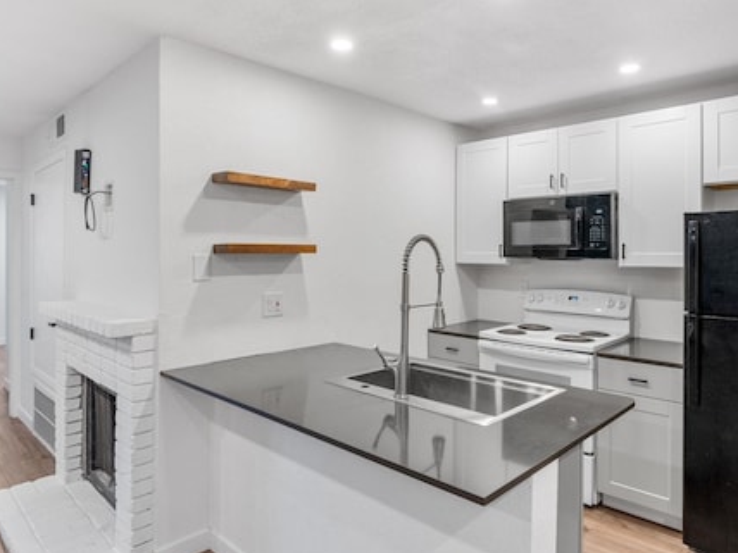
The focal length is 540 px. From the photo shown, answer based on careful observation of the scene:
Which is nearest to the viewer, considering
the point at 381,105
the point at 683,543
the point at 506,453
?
the point at 506,453

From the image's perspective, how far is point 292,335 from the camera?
2.95 meters

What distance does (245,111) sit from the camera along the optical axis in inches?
107

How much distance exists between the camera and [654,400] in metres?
2.69

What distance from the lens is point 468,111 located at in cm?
363

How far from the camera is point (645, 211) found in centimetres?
298

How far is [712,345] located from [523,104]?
1.86m

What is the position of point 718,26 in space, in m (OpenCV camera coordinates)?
(1.49, -1.06, 2.16)

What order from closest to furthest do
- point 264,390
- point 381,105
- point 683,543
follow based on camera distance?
point 264,390 < point 683,543 < point 381,105

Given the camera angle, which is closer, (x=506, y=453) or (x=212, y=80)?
(x=506, y=453)

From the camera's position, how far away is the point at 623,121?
9.97 feet

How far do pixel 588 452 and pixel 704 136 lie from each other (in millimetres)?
1816

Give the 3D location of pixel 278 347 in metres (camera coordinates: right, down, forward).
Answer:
(-0.46, 0.37, 2.89)

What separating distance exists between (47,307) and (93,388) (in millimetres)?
539

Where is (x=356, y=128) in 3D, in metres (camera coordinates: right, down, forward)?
(-0.07, -0.90, 3.26)

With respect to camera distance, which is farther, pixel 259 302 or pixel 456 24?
pixel 259 302

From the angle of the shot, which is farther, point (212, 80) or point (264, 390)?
point (212, 80)

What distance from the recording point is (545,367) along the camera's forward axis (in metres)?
3.02

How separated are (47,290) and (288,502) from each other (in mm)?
2917

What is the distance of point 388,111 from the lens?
3.47 m

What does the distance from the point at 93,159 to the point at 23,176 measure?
2011 millimetres

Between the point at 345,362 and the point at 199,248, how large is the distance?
872mm

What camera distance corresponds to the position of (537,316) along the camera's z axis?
373 cm
